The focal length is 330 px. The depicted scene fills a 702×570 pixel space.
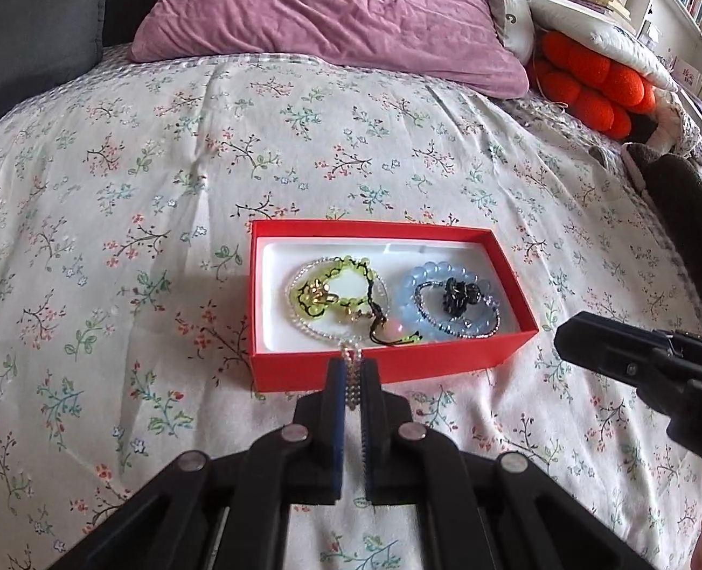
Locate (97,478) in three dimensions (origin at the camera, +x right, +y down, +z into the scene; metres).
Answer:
(-0.149, 0.114, 0.126)

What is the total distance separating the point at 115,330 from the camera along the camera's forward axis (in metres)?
0.183

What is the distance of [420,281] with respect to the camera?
21.5 centimetres

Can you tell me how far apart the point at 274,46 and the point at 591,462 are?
688mm

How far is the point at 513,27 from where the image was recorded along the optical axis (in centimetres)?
53.9

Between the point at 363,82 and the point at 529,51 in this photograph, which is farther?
the point at 529,51

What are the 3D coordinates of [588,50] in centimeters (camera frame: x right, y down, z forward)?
(58.6, -57.9, 49.7)

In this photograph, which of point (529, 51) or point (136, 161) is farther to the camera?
point (529, 51)

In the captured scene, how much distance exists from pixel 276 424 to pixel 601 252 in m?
0.432

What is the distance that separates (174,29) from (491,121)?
545mm

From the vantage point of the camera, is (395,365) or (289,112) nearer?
(395,365)

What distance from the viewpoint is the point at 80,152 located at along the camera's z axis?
261 mm

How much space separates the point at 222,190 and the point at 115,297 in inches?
5.25

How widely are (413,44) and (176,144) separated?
0.476 m

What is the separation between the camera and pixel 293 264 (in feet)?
0.681

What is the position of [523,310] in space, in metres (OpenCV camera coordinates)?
(0.118, 0.017, 0.205)

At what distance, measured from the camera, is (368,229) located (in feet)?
0.727

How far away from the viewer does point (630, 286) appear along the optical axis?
1.047 feet

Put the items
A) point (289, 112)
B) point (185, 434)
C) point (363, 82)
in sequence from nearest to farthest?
point (185, 434) < point (289, 112) < point (363, 82)

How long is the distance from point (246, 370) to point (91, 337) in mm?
116

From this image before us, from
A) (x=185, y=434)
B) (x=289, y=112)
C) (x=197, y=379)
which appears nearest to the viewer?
(x=185, y=434)

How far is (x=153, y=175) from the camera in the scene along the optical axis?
274 mm

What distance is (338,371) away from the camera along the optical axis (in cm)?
10.8
